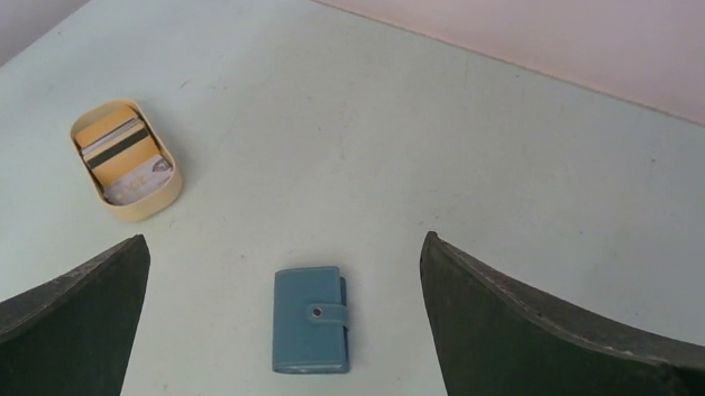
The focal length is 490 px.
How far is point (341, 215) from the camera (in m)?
0.581
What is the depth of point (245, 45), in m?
0.776
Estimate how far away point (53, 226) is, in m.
0.620
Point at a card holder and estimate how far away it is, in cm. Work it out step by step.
Pixel: (312, 315)
Edge pixels: (310, 267), (310, 373)
Apparent size = 373 - 267 = 106 px
Real size ≈ 10.7 cm
Depth = focal length · real size / apparent size = 490 · 10.7 / 106 = 49.5 cm
